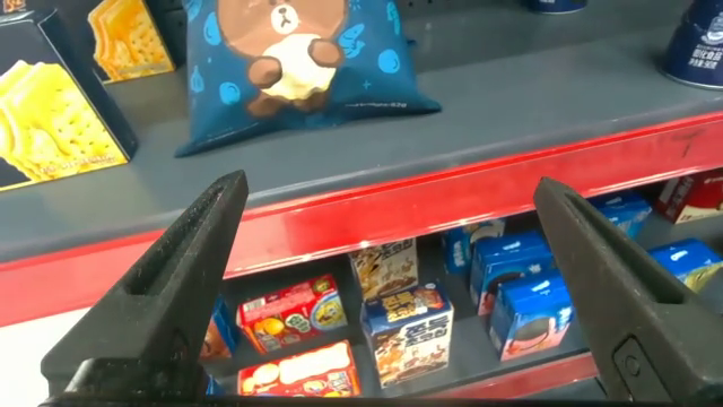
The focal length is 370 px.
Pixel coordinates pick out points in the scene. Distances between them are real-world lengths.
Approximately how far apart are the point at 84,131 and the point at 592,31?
479 millimetres

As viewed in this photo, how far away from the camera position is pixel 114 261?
247mm

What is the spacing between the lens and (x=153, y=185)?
0.27m

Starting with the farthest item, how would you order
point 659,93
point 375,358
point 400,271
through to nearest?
point 400,271 > point 375,358 > point 659,93

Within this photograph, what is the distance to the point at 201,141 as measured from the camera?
0.28 meters

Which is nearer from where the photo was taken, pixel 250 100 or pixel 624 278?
pixel 624 278

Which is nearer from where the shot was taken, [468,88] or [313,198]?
[313,198]

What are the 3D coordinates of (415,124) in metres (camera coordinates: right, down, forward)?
(0.044, -0.065, 0.288)

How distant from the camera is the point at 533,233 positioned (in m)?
0.56

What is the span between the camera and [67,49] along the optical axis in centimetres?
24.1

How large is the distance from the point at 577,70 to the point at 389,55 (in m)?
0.19

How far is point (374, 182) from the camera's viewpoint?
0.828ft

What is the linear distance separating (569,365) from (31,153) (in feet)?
2.31

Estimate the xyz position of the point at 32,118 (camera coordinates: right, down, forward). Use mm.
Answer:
(-227, -63, 255)

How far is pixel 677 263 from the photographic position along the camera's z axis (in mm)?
513

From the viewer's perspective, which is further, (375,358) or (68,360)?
(375,358)

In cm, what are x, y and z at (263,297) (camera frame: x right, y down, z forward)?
(-14.9, 13.9, 57.9)

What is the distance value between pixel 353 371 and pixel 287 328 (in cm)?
14.3

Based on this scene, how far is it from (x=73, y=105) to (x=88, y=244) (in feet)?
0.32

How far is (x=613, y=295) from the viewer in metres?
0.09

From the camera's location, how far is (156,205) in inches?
10.01

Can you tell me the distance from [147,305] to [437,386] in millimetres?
550

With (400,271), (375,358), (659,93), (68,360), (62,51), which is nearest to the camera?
(68,360)
